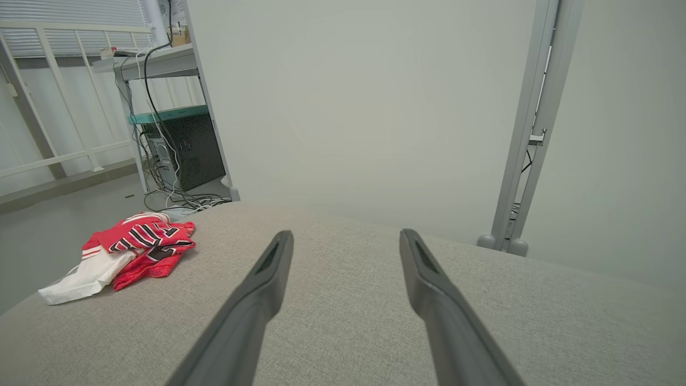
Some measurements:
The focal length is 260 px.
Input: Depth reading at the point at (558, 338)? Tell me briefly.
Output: The point at (558, 338) sits about 25.0 centimetres away.
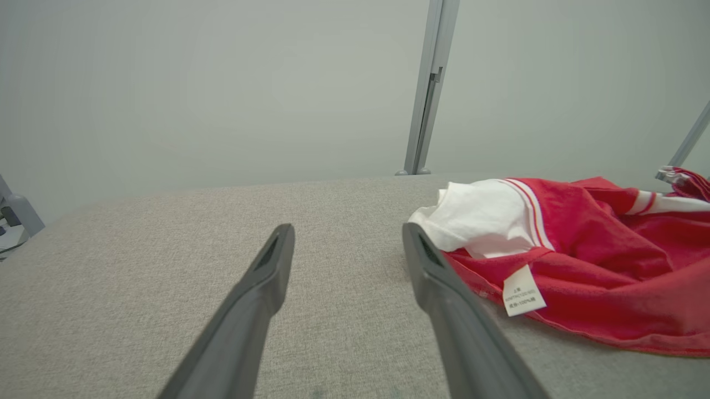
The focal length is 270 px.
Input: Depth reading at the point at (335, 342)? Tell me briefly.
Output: The point at (335, 342) sits about 19.6 centimetres away.
